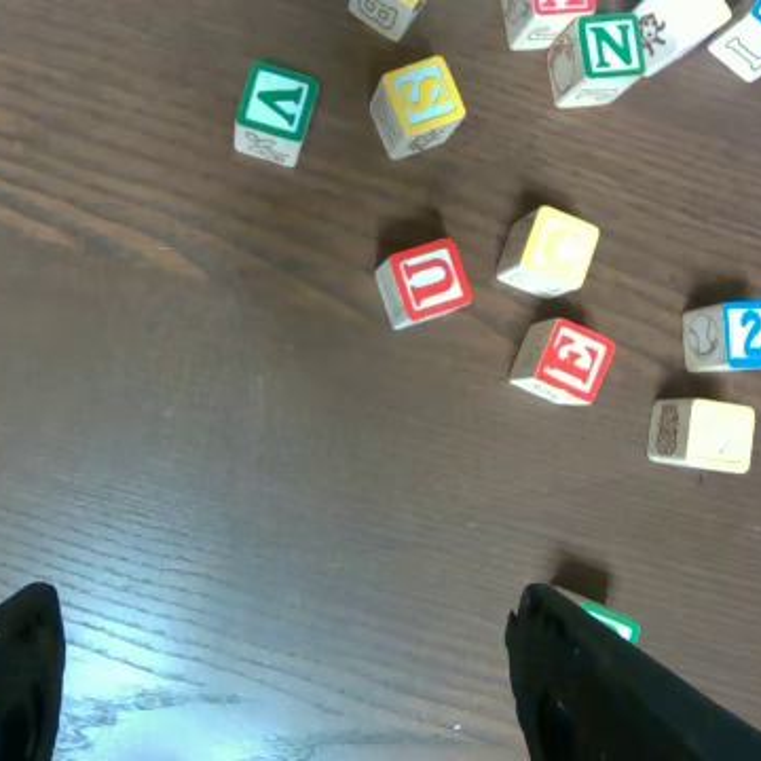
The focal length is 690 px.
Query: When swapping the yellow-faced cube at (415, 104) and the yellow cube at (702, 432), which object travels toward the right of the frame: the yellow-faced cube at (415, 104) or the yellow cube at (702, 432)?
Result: the yellow-faced cube
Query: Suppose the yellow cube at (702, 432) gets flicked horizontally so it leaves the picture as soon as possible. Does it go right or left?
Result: right
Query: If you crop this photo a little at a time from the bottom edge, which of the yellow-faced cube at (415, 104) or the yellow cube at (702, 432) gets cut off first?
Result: the yellow cube
